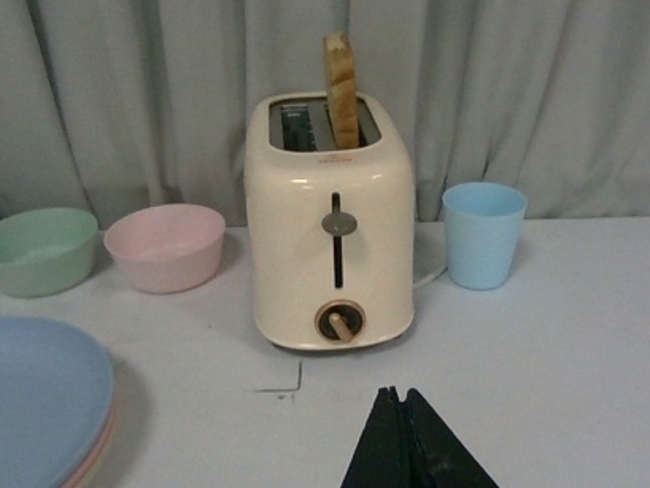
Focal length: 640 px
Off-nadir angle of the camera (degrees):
61
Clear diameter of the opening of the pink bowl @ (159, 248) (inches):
4.5
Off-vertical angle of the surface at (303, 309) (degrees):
3
